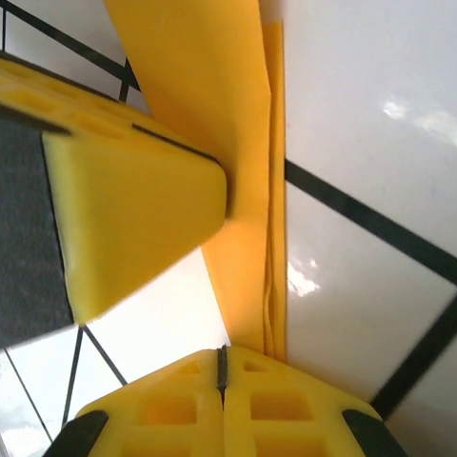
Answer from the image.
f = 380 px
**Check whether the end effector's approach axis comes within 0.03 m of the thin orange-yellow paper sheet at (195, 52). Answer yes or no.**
No.

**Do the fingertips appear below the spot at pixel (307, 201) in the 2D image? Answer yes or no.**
Yes.

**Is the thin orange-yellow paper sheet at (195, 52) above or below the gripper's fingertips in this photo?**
Above.

